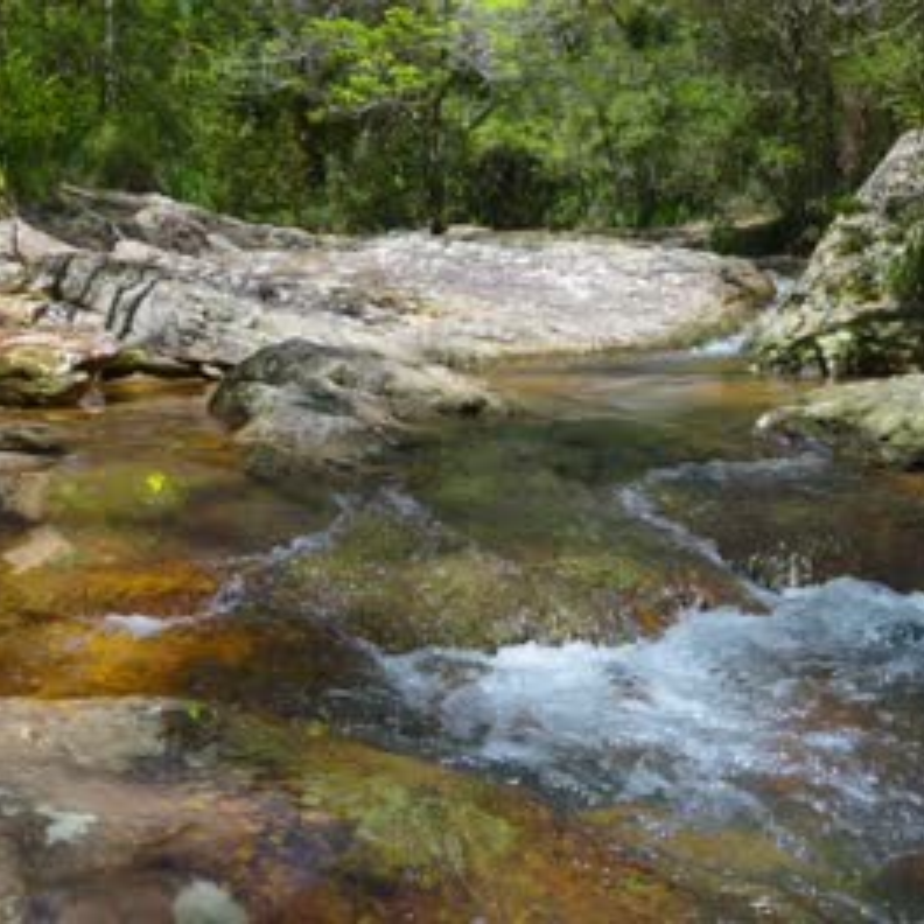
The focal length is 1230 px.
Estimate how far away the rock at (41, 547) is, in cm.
457.8
